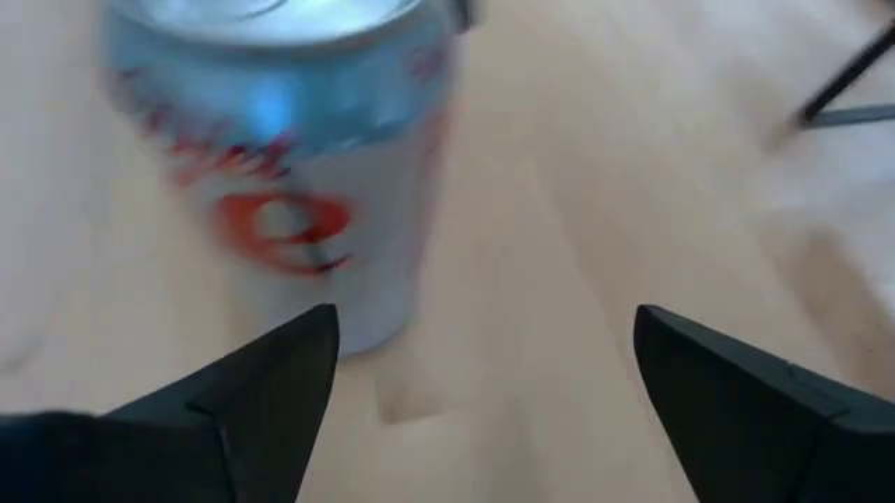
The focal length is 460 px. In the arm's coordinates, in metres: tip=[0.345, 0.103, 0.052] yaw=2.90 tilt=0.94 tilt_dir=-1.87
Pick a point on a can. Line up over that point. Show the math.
Can: at (281, 95)
Where the gripper would land: (462, 402)
Error right in the image ≈ -0.044 m
Error up in the image ≈ 0.023 m
Image right, in the arm's axes = (cos(yaw), sin(yaw)) = (cos(2.90), sin(2.90)) = (-0.971, 0.239)
Image up, in the arm's axes = (-sin(yaw), cos(yaw)) = (-0.239, -0.971)
Move = error right × image right + error up × image up = -0.044 × (-0.971, 0.239) + 0.023 × (-0.239, -0.971) = (0.037, -0.033) m
New position = tip + move = (0.345, 0.103) + (0.037, -0.033) = (0.382, 0.070) m
Distance to move = √(0.037² + (-0.033)²) = 0.050 m
Already lined up (within 0.02 m)? 0.050 ≥ 0.02, so no
